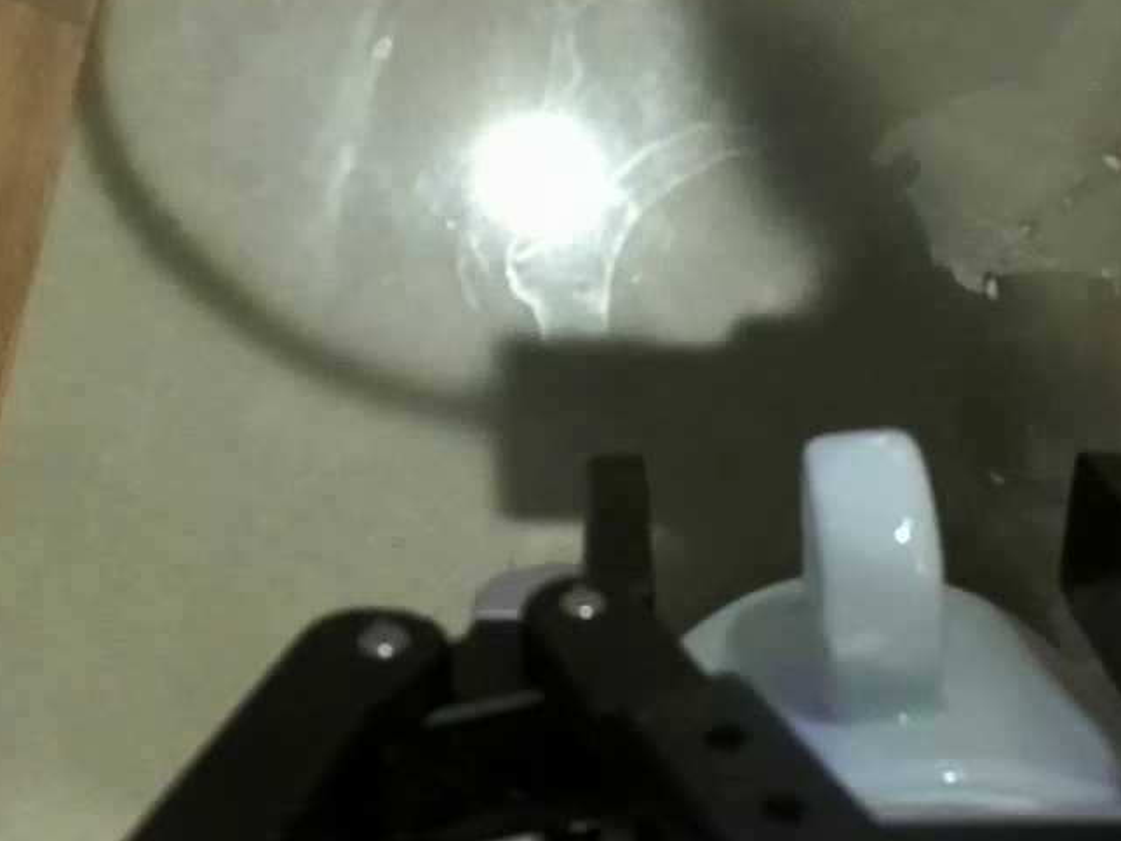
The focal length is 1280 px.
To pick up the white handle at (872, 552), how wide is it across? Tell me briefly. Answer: I'd say 15 millimetres.
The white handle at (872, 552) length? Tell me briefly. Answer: Estimated 31 millimetres.
